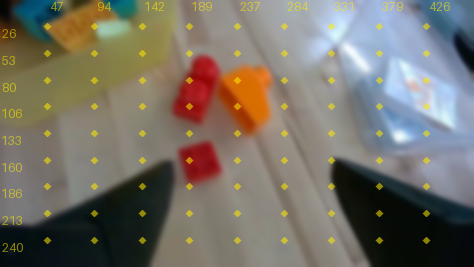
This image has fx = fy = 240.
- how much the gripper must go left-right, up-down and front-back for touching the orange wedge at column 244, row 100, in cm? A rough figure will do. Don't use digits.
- left: zero centimetres; up: zero centimetres; forward: fourteen centimetres
